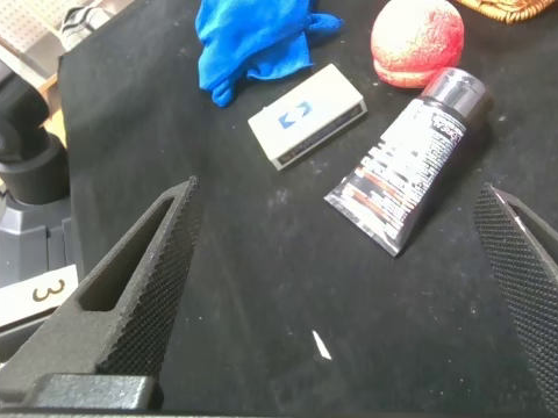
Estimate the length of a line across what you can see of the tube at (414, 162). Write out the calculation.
True size ~ 13.0 cm
Endpoints: (359, 229), (481, 82)
Apparent size = sqrt((481 - 359)**2 + (229 - 82)**2) = 191 px
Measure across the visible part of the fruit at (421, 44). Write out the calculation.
True size ~ 7.0 cm
Endpoints: (370, 44), (463, 44)
Apparent size = 463 - 370 = 93 px
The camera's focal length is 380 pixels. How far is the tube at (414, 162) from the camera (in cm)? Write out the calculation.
Distance = focal length * true size / apparent size = 380 * 13.0 / 191 = 25.9 cm
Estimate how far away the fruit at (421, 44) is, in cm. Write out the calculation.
Distance = focal length * true size / apparent size = 380 * 7.0 / 93 = 28.6 cm
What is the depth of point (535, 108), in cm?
27.1
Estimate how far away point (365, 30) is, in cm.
38.5
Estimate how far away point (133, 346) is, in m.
0.079
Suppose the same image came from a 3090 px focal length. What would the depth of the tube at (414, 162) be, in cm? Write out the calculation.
Distance = focal length * true size / apparent size = 3090 * 13.0 / 191 = 210.3 cm
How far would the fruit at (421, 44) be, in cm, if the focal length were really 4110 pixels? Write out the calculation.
Distance = focal length * true size / apparent size = 4110 * 7.0 / 93 = 309.4 cm
